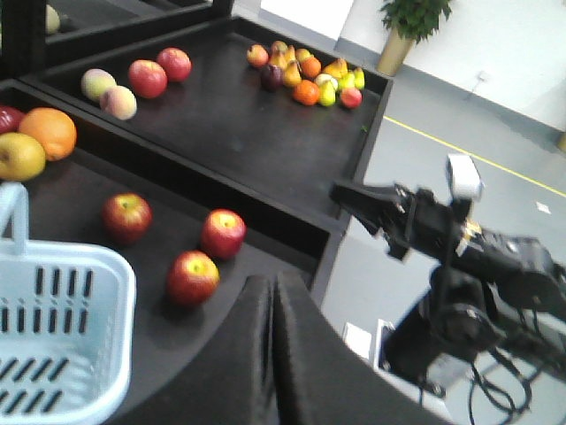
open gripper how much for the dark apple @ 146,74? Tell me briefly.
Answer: Measured across, the dark apple @ 146,74 comes to 9 cm.
